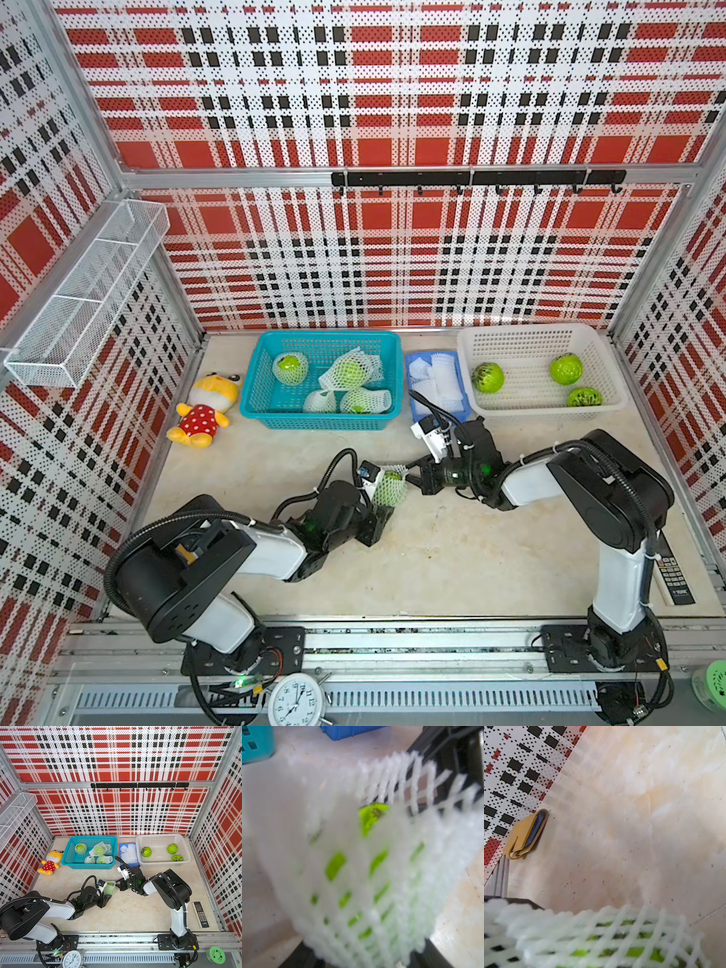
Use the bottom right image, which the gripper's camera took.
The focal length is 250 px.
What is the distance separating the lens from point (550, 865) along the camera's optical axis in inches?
15.50

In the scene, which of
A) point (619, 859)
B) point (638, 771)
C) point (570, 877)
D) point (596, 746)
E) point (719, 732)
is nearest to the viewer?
point (719, 732)

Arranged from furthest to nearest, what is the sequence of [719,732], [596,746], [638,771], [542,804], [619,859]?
[542,804] > [596,746] > [638,771] > [619,859] > [719,732]

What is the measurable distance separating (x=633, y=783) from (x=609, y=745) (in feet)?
0.449

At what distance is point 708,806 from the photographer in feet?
0.534

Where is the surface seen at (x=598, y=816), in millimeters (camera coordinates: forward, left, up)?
(318, 4, 34)

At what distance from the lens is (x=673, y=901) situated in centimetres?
16.0

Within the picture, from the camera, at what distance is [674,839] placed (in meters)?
0.183

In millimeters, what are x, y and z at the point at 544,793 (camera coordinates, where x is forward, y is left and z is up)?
(648, 126, 113)

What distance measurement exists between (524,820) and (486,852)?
7.61 inches

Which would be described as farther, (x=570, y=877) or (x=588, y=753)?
(x=588, y=753)

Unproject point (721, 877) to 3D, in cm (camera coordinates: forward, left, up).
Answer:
(13.3, -6.7, -1.6)

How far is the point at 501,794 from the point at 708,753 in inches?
20.87

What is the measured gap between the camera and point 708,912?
13.2 cm

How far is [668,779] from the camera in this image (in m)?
0.221

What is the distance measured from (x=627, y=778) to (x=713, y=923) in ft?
0.655

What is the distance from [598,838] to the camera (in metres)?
0.294

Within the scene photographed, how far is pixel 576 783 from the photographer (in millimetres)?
438

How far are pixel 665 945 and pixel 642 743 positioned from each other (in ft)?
0.805

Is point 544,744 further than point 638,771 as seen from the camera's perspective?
Yes

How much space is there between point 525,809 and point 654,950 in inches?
23.60

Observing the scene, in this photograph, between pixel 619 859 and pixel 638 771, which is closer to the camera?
pixel 619 859

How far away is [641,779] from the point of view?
262 mm
